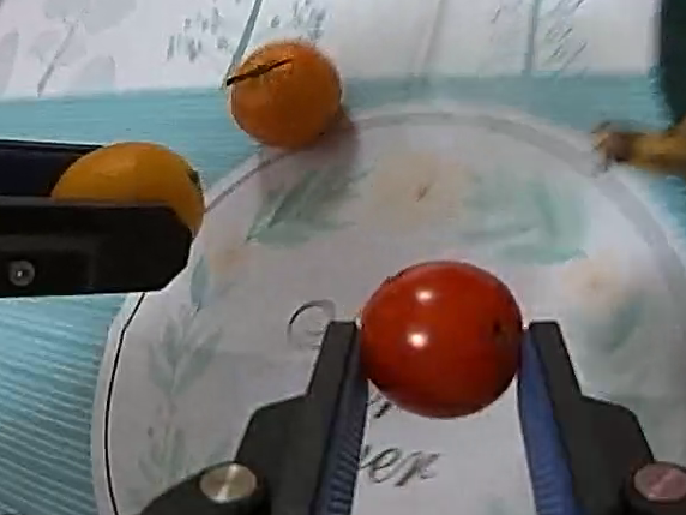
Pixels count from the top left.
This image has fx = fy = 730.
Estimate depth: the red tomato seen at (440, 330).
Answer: I'd estimate 10.6 centimetres.
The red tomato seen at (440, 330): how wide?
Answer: Best guess: 2.5 centimetres.
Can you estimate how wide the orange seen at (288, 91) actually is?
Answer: Something like 3.8 centimetres.
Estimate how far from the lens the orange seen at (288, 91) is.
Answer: Looks like 24.6 centimetres.
